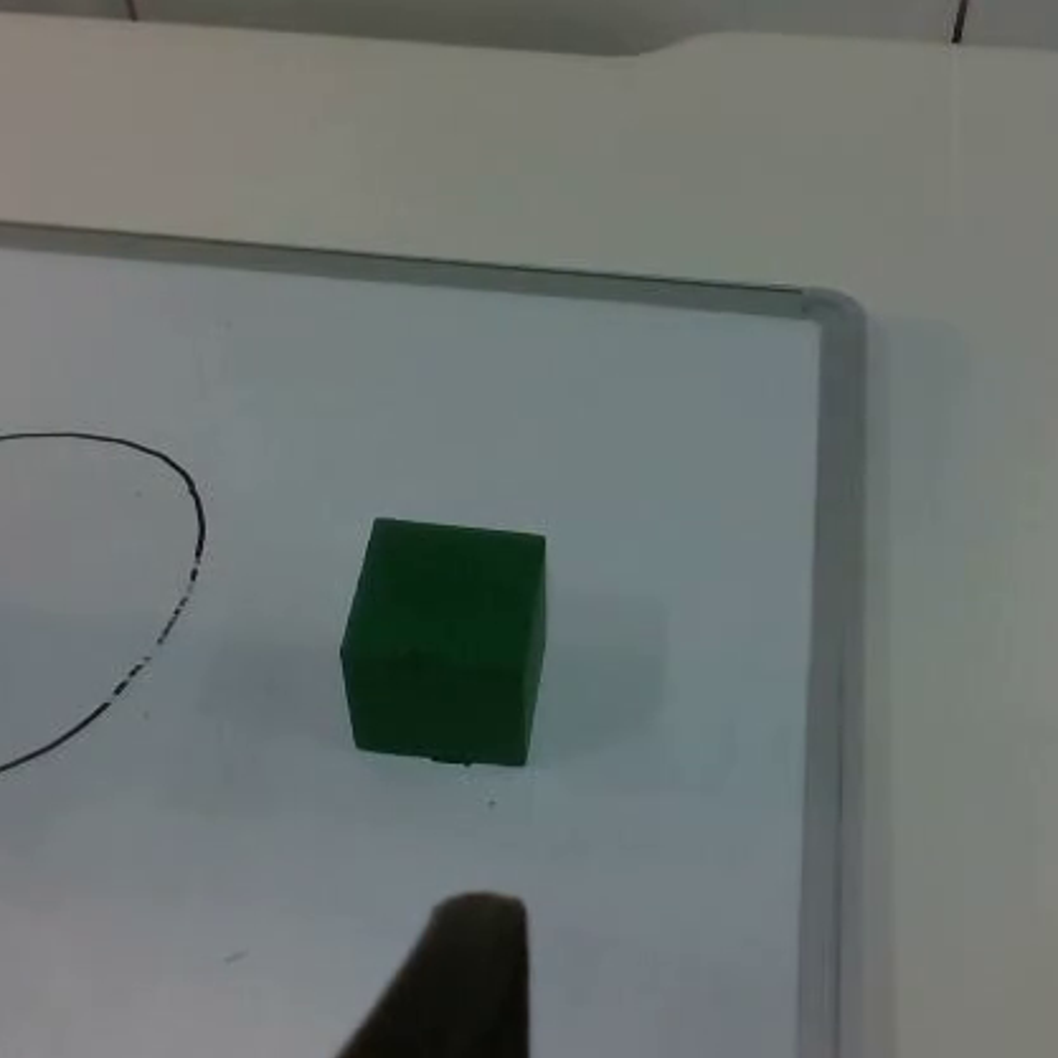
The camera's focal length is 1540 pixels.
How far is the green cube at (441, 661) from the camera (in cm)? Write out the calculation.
Actual size: about 6.7 cm
Opposite edges: (431, 759), (455, 526)
Size in pixels = sqrt((455 - 431)^2 + (759 - 526)^2) = 234 px
Depth = focal length * actual size / size in pixels = 1540 * 6.7 / 234 = 44.1 cm
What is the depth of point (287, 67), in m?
0.690
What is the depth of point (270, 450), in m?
0.527
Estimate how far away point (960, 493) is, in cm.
52.0
